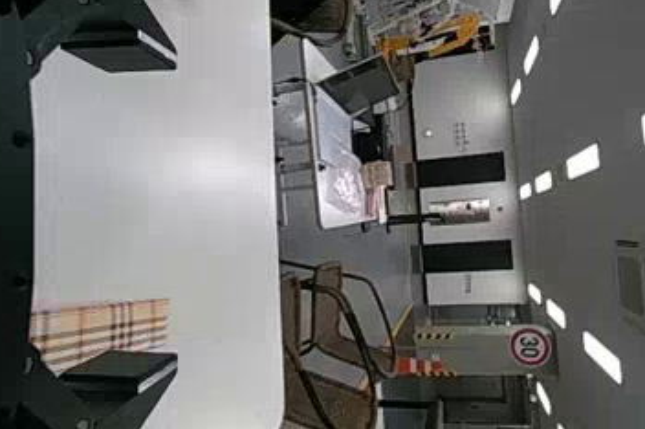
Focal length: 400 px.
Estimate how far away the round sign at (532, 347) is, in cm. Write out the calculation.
Actual size ≈ 42.3 cm
Edges: (512, 347), (550, 347)
Size in the image = 550 − 512 = 38 px
Distance = focal length × actual size / size in the image = 400 × 42.3 / 38 = 445.3 cm
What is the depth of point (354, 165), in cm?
150.1
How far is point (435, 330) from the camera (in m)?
7.898
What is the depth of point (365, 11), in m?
5.000
